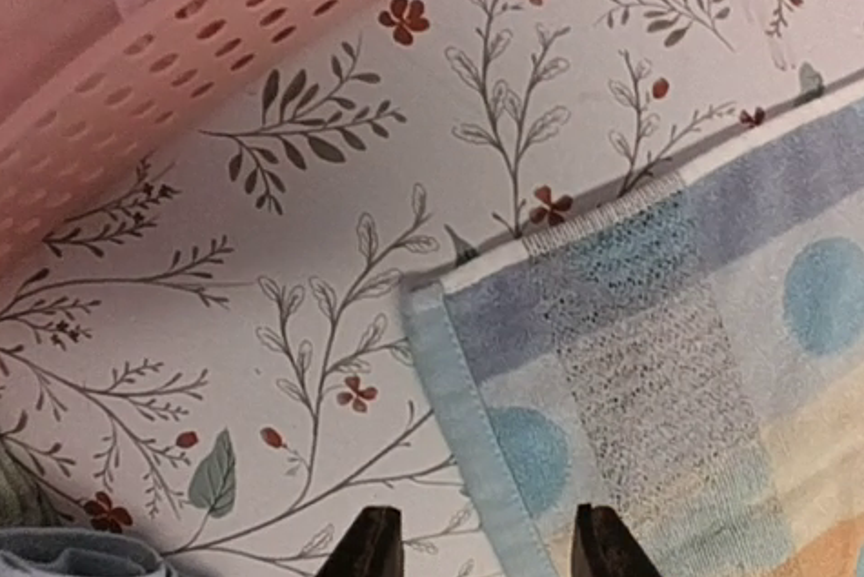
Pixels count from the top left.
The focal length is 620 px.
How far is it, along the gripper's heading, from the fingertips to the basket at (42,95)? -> 4.4 cm
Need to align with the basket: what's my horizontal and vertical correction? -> 9.4 cm left / 6.5 cm up
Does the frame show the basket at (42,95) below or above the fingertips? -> above
